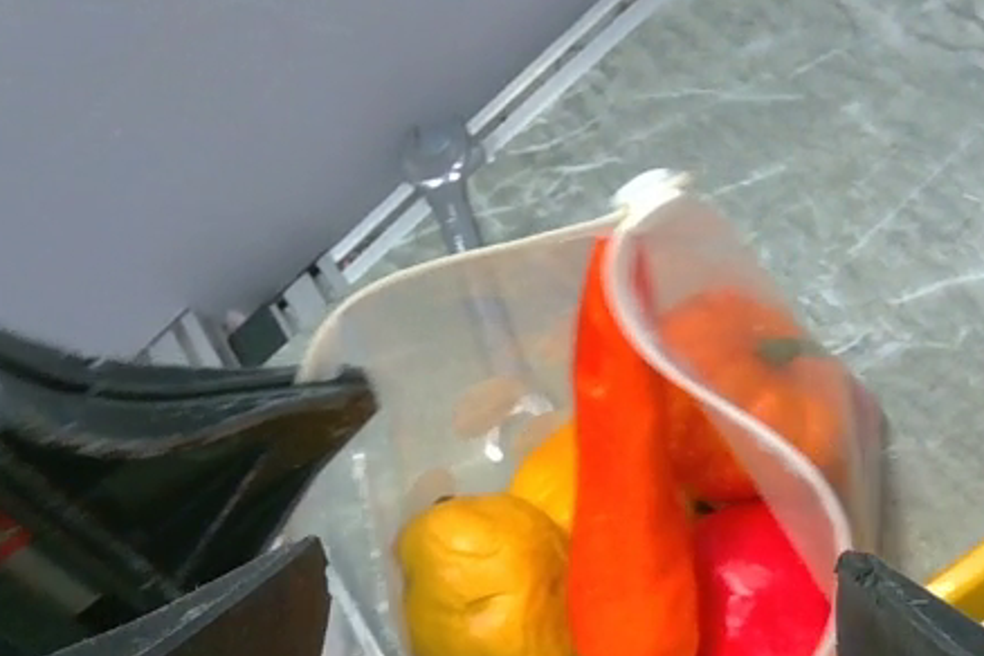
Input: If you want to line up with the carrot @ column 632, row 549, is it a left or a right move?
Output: right
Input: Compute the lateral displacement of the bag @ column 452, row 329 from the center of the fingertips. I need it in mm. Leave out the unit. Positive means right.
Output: -46
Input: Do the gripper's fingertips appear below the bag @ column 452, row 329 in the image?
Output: yes
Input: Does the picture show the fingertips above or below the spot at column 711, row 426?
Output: below
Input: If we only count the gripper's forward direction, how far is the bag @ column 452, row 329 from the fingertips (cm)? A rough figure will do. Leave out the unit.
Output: 15
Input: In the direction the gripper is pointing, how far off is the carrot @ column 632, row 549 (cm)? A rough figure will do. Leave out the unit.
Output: 8
